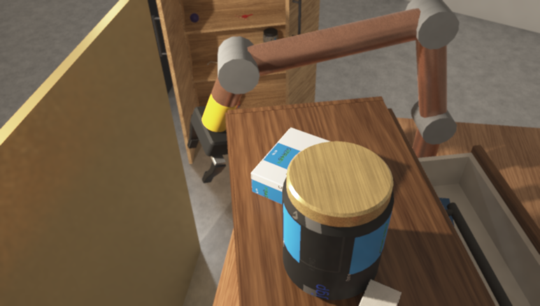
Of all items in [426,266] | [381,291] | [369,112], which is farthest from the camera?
[369,112]

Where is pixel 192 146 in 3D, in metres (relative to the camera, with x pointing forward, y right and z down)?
(0.905, -0.155, -0.012)

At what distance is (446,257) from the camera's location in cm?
42.4

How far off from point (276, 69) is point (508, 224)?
39.6cm

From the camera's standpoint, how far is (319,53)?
70.2 cm

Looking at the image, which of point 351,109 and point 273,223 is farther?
point 351,109

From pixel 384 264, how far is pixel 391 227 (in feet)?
0.15

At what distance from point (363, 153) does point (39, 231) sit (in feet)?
1.91

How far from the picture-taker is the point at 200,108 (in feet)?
2.70

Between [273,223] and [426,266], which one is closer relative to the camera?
[426,266]

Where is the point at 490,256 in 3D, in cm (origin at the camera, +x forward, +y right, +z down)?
(62.2, 30.4, 14.2)

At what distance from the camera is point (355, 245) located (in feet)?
1.11

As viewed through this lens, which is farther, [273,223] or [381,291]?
[273,223]

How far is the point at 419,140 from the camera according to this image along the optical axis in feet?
2.90

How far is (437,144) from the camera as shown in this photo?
2.891 feet

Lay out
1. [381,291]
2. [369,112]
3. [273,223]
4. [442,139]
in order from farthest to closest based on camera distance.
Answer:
[442,139] → [369,112] → [273,223] → [381,291]

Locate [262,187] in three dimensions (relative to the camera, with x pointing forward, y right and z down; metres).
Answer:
(0.477, -0.008, 0.036)

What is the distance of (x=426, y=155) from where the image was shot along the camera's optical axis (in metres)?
0.90

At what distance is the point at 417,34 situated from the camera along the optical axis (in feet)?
2.31

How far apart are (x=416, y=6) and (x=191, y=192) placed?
1.38 m

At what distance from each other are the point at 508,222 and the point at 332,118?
0.890 ft

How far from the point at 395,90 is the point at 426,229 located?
82.16 inches

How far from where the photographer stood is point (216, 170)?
2.673 feet
